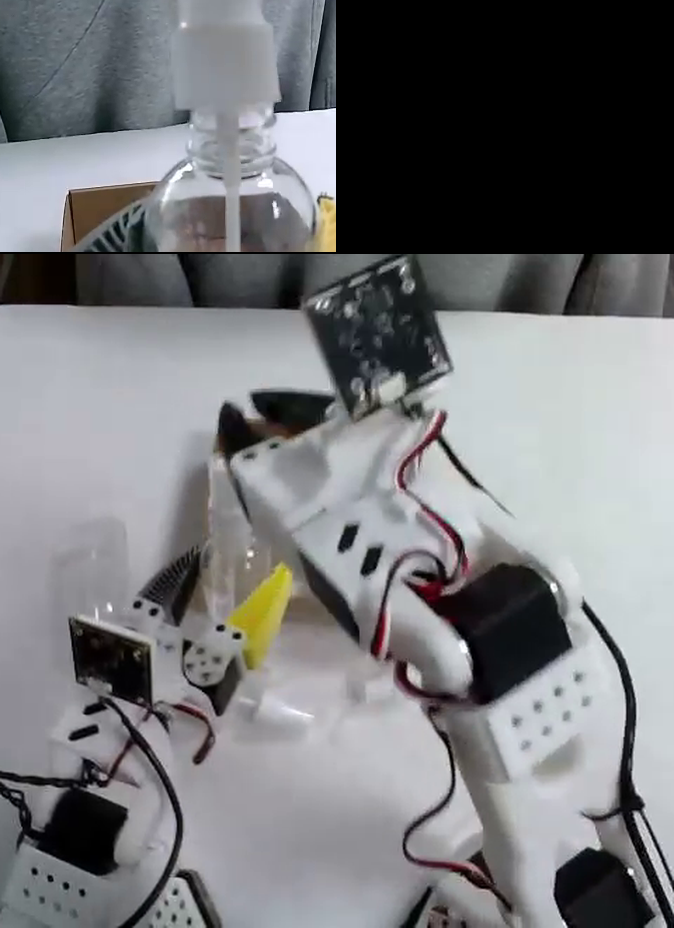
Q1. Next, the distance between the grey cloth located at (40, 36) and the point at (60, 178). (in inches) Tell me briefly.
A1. Looks like 6.8 inches.

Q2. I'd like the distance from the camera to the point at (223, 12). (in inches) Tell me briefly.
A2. I'd estimate 3.5 inches.

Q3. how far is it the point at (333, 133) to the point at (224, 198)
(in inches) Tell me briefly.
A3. approx 18.1 inches

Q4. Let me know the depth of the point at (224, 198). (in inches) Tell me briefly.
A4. Maybe 3.9 inches.

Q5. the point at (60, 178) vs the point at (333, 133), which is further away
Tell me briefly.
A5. The point at (333, 133) is the farther one.

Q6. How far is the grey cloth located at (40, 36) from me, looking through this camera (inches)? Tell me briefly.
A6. About 20.3 inches from the camera.

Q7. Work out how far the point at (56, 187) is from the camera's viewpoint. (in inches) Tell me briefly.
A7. Looks like 16.9 inches.

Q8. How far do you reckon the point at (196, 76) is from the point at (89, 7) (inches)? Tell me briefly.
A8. The distance is about 17.3 inches.

